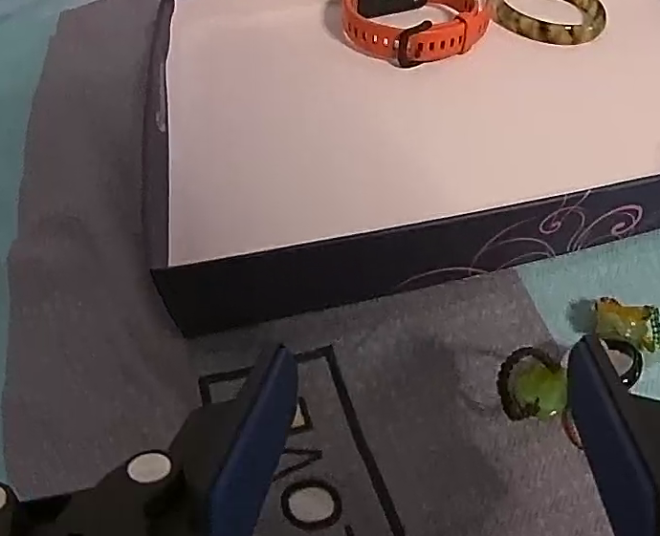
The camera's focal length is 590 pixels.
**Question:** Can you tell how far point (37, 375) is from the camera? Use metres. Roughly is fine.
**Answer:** 0.16 metres

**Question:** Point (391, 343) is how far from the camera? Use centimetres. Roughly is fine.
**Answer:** 17 centimetres

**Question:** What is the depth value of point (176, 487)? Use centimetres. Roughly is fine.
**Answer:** 8 centimetres

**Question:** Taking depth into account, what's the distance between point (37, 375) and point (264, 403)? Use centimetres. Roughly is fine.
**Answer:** 10 centimetres

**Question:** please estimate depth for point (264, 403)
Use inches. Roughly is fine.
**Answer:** 4 inches

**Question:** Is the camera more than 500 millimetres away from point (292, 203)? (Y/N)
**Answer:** N

